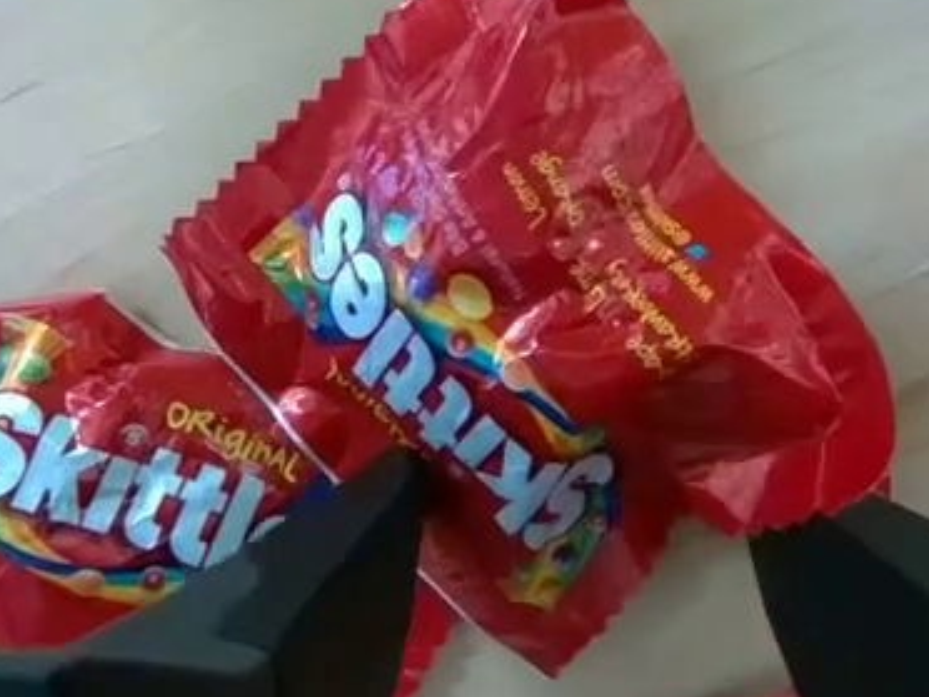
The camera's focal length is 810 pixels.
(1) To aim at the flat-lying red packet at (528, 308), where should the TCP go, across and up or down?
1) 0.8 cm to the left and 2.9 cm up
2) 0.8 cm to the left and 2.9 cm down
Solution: 1) 0.8 cm to the left and 2.9 cm up
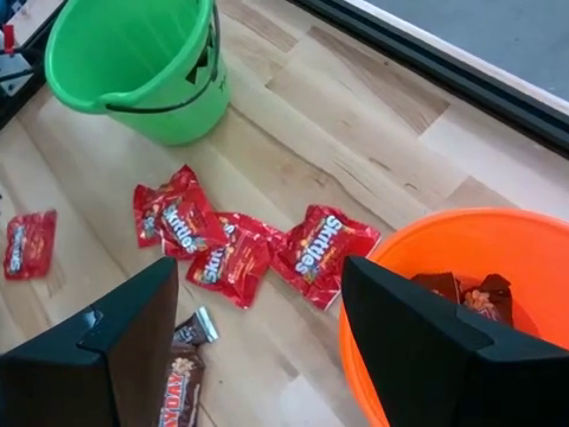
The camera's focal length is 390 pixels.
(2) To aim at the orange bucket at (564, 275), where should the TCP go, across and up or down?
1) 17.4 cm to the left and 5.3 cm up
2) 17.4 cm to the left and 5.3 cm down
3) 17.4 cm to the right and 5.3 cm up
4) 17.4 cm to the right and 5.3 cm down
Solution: 4) 17.4 cm to the right and 5.3 cm down
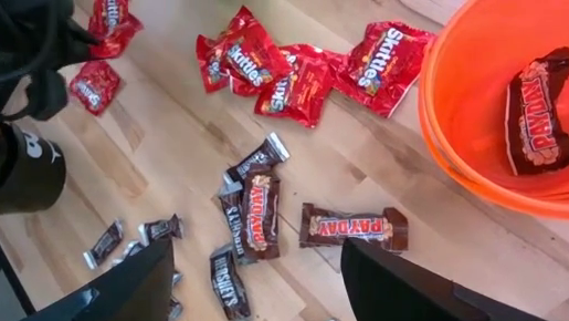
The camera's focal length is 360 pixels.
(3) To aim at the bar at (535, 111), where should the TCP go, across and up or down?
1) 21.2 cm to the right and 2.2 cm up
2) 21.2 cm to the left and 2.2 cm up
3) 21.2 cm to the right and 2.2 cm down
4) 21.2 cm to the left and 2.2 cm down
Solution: 1) 21.2 cm to the right and 2.2 cm up
